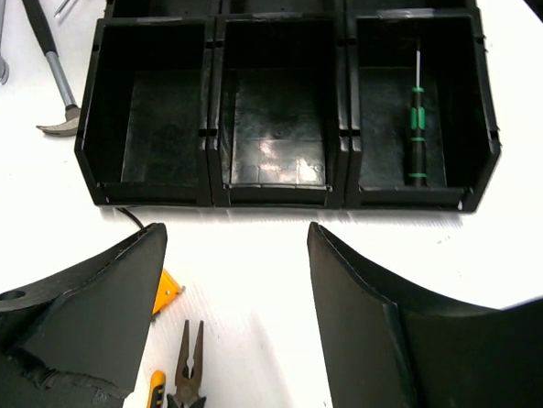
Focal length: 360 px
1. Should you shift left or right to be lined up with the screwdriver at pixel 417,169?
right
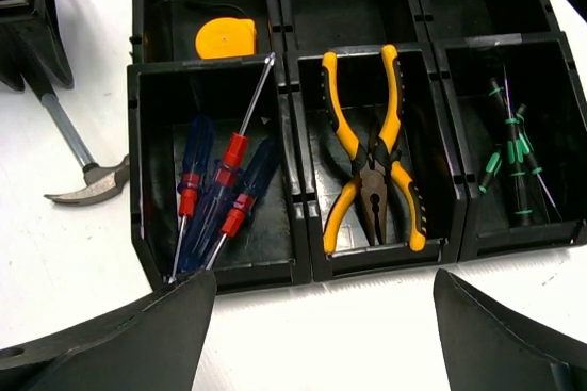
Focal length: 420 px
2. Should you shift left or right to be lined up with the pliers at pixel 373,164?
right
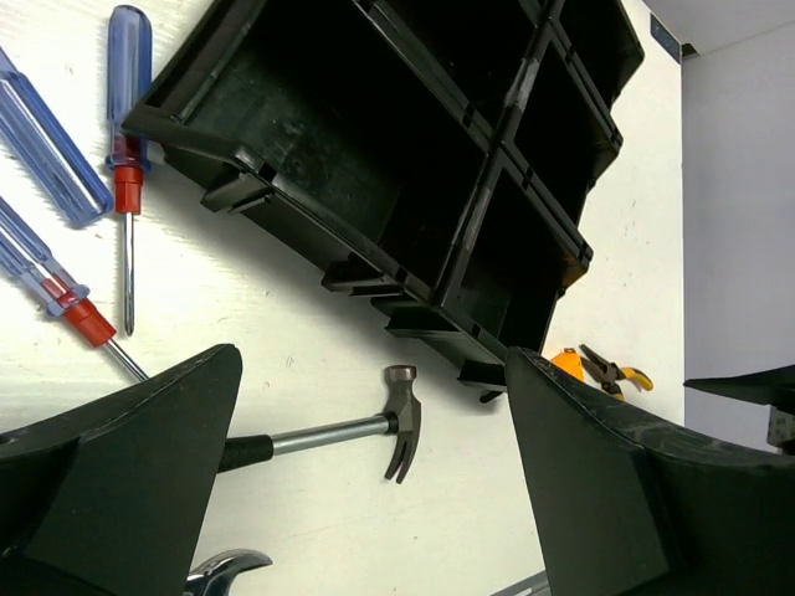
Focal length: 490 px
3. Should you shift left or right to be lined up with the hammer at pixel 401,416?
right
